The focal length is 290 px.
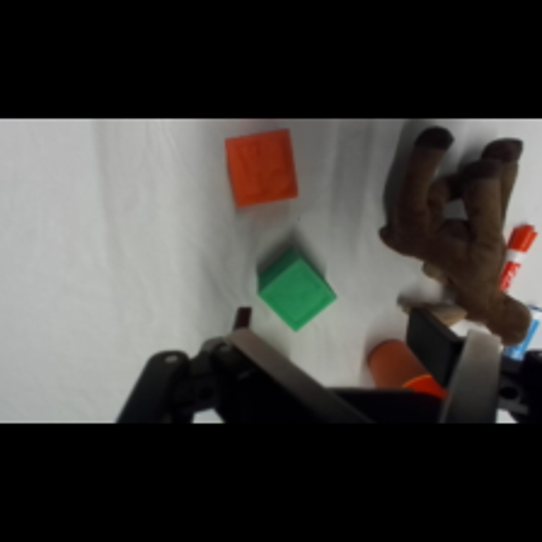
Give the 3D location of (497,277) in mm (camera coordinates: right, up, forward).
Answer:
(213, -2, 276)

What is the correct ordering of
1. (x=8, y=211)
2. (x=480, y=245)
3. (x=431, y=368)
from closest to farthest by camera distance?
(x=431, y=368)
(x=480, y=245)
(x=8, y=211)

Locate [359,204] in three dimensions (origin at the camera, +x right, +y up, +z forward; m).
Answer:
(0.093, 0.075, 0.311)

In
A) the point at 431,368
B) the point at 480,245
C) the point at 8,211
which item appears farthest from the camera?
the point at 8,211

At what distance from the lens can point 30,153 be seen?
0.279m

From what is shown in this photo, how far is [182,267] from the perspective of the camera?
12.59 inches

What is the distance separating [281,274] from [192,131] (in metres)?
0.162

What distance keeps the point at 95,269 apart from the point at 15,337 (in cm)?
12.9

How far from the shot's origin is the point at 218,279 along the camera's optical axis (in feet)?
1.069

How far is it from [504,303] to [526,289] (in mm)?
81

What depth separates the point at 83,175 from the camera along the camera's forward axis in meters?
0.287

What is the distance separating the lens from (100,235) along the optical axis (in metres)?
0.305

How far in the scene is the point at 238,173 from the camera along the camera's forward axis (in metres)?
0.248

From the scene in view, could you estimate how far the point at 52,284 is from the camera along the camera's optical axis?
317 mm

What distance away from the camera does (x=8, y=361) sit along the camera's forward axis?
341 mm

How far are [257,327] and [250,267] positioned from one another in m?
0.075

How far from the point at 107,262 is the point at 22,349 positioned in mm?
151

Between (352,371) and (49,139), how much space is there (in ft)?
1.348

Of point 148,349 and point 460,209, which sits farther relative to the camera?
point 148,349

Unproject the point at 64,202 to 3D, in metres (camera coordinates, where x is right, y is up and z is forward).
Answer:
(-0.208, 0.073, 0.293)

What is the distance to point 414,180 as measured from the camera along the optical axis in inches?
10.46

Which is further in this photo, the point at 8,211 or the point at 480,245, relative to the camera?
the point at 8,211
